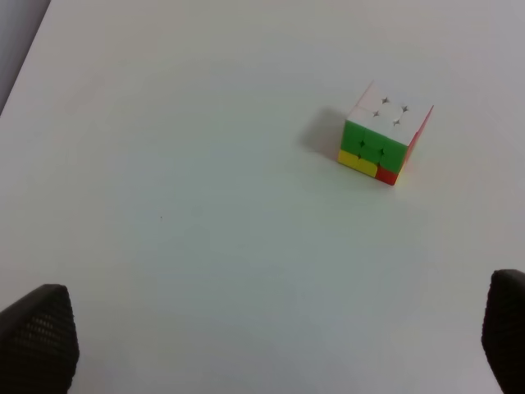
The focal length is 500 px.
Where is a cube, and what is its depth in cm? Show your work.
Location: (383, 125)
Opposite edges: (364, 172), (397, 95)
Span in the image = √((397 − 364)² + (172 − 95)²) = 84 px
Actual span ≈ 6.9 cm
Depth = focal length × actual span / span in the image = 500 × 6.9 / 84 = 41.1 cm
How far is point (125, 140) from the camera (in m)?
0.454
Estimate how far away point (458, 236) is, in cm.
40.5
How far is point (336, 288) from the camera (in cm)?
37.9
